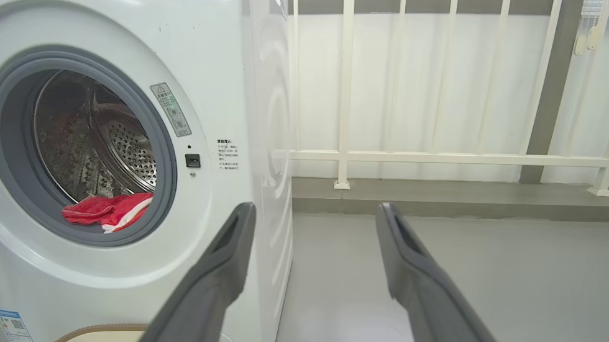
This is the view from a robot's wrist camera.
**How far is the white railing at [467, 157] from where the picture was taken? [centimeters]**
138.1

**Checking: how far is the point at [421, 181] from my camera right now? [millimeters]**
1553

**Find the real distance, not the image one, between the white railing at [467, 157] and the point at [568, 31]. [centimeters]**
61.9

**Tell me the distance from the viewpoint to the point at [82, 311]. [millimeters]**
588

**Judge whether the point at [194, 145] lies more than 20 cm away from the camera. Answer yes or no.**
yes

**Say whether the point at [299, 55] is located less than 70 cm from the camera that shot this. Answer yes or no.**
no

